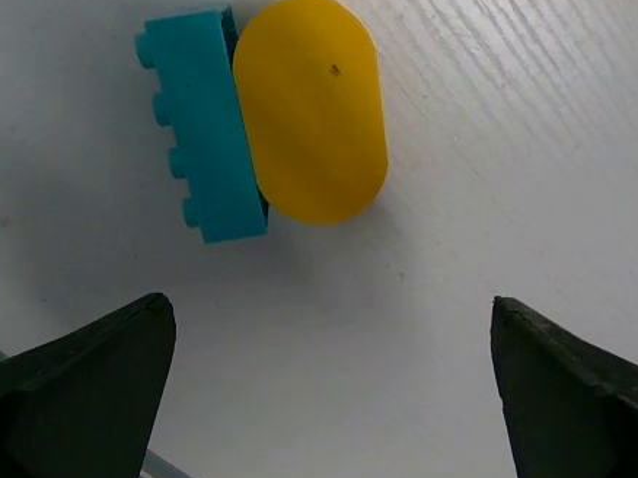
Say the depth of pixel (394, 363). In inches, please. 9.2
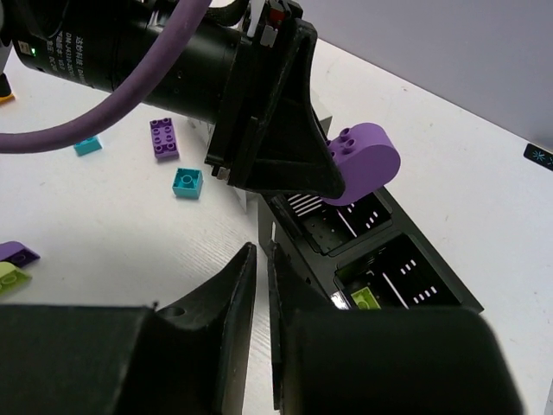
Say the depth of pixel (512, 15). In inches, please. 17.0
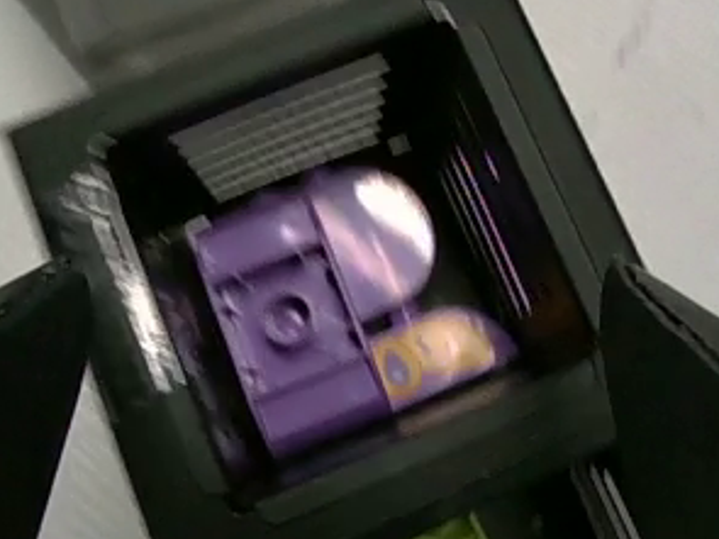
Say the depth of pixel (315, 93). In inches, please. 8.1
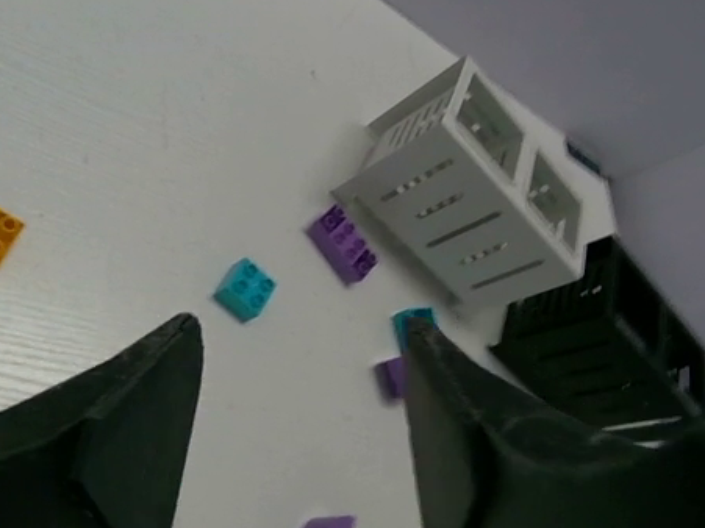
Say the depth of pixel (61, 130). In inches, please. 15.5
